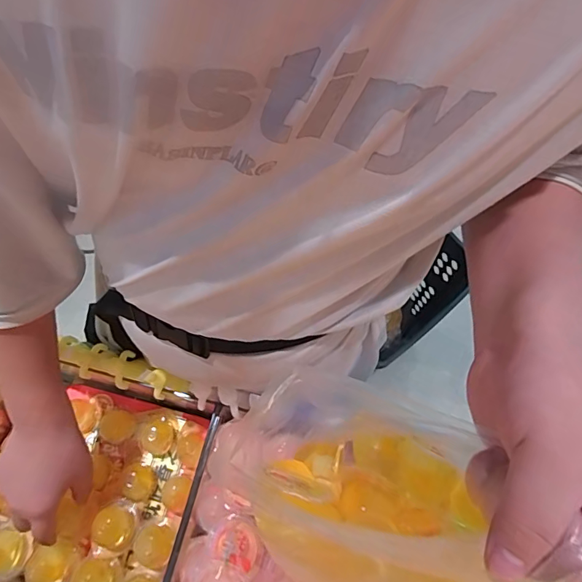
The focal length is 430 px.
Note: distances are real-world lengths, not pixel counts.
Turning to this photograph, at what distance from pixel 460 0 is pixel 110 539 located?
1.865 feet

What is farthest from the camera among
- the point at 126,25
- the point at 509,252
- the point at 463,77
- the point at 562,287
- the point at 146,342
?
the point at 146,342

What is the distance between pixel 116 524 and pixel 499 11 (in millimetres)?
568

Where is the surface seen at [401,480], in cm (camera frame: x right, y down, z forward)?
(8.4, 14.6, 34.8)

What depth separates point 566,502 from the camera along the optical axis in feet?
0.639

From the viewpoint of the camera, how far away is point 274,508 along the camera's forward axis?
33.4 centimetres

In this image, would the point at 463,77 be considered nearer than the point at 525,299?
Yes

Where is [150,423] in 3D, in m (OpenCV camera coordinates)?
(-0.196, 0.182, 0.587)

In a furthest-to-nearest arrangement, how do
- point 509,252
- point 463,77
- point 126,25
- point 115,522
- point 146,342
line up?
1. point 115,522
2. point 146,342
3. point 509,252
4. point 463,77
5. point 126,25

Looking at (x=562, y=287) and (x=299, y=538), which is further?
(x=299, y=538)

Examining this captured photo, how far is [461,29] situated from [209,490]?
0.461m

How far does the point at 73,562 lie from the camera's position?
0.482m

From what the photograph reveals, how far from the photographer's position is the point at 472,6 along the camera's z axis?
161mm

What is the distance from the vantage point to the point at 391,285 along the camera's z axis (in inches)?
14.12

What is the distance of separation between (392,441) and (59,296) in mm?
330

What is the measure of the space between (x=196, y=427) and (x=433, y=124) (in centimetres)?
50.2

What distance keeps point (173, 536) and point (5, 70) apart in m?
0.514

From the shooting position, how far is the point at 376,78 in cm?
18.2

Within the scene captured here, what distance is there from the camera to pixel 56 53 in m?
0.173

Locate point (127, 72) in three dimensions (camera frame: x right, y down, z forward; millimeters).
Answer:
(-70, -94, 172)

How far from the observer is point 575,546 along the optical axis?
192 mm

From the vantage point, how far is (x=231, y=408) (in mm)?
496

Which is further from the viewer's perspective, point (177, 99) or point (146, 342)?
point (146, 342)
